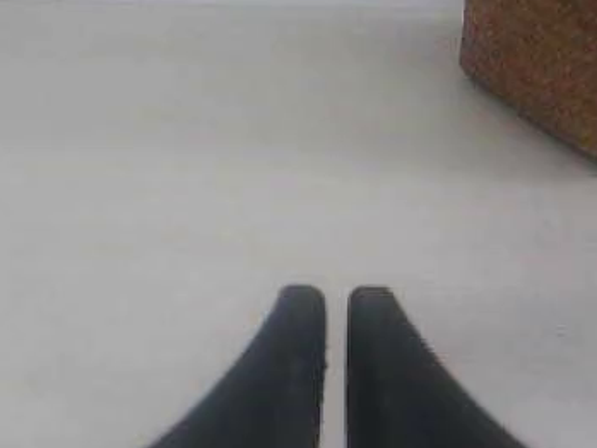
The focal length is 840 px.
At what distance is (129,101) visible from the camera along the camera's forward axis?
54.1cm

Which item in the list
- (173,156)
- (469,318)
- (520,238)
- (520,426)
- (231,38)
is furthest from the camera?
(231,38)

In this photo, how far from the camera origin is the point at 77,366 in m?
0.367

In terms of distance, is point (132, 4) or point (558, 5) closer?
point (558, 5)

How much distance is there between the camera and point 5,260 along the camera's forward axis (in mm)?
420

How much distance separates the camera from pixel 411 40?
617mm

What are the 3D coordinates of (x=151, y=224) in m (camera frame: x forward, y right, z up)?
(0.441, -0.076, 0.000)

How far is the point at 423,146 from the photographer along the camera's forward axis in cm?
50.4

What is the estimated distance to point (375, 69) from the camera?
580 mm

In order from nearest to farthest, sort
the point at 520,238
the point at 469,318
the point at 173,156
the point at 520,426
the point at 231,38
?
the point at 520,426 → the point at 469,318 → the point at 520,238 → the point at 173,156 → the point at 231,38

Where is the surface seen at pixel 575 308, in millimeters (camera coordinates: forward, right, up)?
(391, 129, -39)

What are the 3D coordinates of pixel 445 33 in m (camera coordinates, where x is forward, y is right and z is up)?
(0.628, 0.112, 0.145)

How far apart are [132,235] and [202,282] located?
0.175ft

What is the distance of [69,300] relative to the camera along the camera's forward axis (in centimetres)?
39.8

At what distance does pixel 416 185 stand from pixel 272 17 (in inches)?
9.47

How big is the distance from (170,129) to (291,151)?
0.254ft

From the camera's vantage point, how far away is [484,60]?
53.8 centimetres

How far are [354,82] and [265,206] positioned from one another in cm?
15.0

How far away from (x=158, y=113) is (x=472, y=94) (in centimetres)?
20.7

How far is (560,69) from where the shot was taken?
47.7 cm

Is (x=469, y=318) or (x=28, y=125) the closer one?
(x=469, y=318)

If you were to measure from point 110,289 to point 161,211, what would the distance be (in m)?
0.062

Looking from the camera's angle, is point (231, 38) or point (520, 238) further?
point (231, 38)
